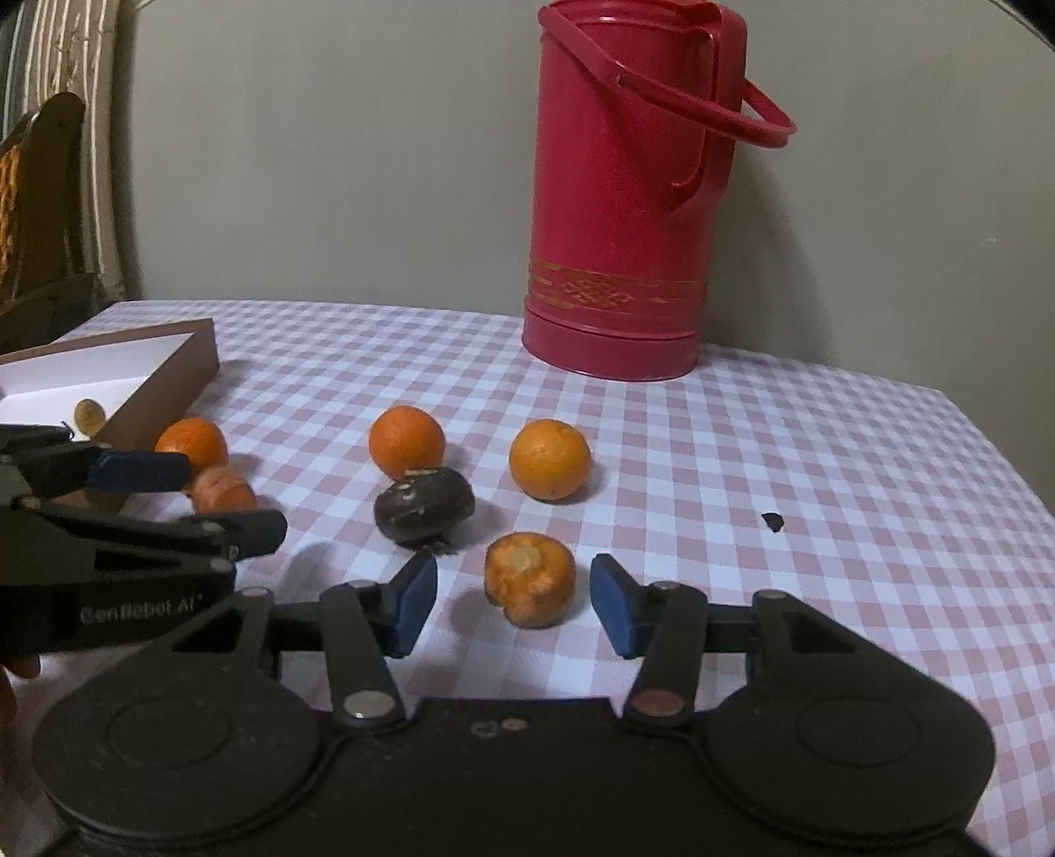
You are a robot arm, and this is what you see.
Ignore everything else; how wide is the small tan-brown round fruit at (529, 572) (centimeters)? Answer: 3.2 cm
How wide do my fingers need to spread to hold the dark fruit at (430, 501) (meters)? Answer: 0.027 m
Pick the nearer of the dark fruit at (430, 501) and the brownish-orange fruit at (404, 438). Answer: the dark fruit
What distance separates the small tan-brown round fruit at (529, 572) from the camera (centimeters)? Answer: 16.1 cm
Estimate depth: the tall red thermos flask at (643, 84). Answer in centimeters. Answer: 20.5 cm
